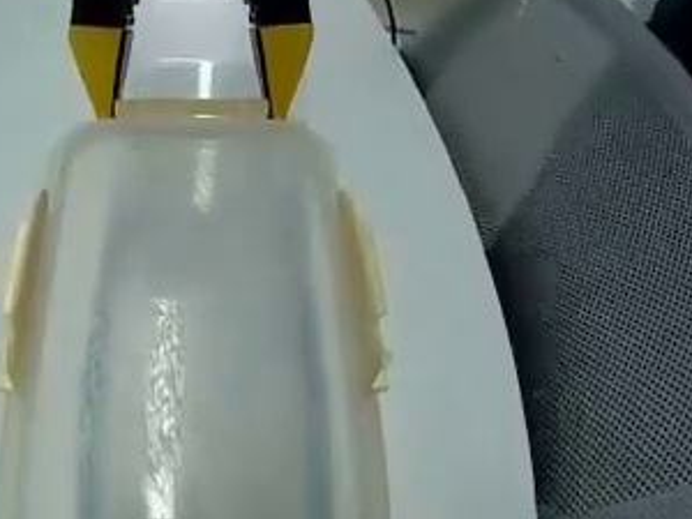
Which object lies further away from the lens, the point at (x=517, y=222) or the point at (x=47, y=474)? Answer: Farther: the point at (x=517, y=222)
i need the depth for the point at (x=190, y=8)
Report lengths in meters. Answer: Roughly 0.416 metres.
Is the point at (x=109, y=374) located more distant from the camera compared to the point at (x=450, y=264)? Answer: no
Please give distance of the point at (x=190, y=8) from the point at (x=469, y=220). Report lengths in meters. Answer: Close to 0.321 metres.
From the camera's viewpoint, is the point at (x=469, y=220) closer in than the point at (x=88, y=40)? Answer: no
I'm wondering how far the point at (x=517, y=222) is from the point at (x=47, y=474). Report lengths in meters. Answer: 0.326 metres or so.
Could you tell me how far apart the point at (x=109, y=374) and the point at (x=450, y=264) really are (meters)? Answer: Straight line: 0.204 metres.
